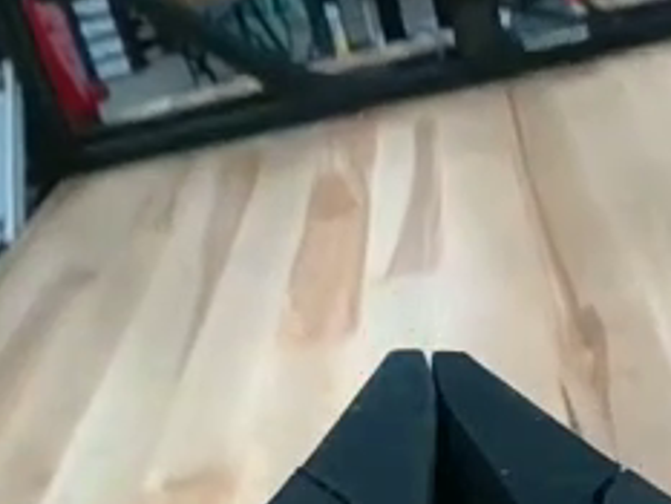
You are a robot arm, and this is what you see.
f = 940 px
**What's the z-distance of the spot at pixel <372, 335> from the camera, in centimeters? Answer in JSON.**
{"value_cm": 44.7}

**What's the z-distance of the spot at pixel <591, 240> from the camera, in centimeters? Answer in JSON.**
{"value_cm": 47.1}

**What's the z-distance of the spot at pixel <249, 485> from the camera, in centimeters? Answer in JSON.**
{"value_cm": 37.2}

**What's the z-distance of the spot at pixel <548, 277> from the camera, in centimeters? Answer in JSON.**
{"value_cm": 45.0}

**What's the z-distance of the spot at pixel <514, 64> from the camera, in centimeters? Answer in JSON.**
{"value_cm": 72.7}

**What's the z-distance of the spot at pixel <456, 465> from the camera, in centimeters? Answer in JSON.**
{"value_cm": 8.8}

